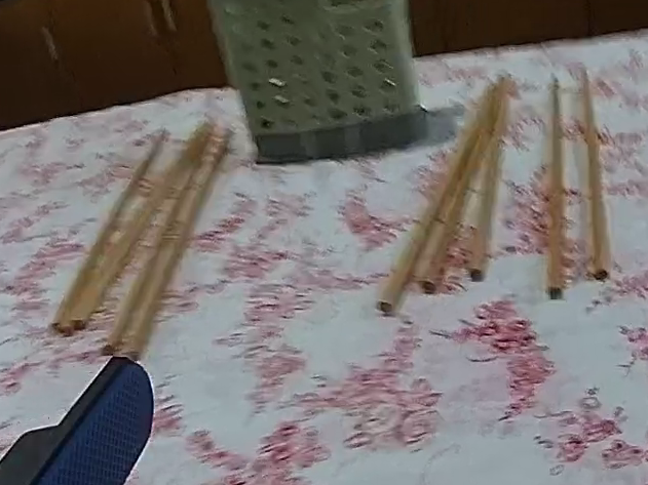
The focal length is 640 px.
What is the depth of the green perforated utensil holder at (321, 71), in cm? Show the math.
Physical span: about 13.3 cm
Edges: (228, 79), (410, 25)
Span in pixels = sqrt((410 - 228)^2 + (79 - 25)^2) = 190 px
Distance = focal length * physical span / span in pixels = 640 * 13.3 / 190 = 44.8 cm
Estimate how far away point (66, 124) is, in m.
0.629
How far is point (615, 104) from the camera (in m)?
0.460
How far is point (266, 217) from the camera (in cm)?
39.2
